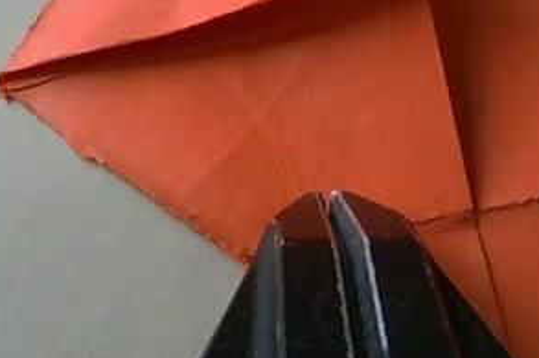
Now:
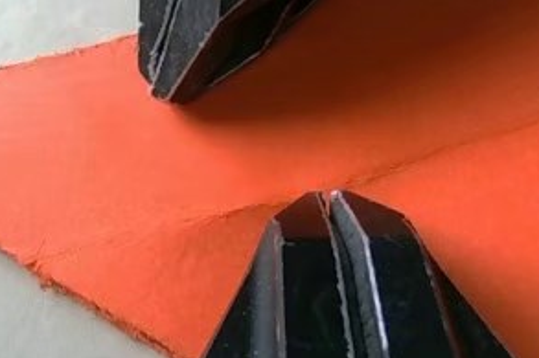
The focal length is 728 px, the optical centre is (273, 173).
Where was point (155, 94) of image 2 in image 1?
moved
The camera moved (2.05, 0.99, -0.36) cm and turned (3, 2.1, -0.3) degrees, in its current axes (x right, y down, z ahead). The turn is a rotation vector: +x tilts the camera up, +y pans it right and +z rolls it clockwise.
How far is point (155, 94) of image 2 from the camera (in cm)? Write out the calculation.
Same point in image 1: it moved, so can't triangulate
Depth by eye ≈ 11.1 cm
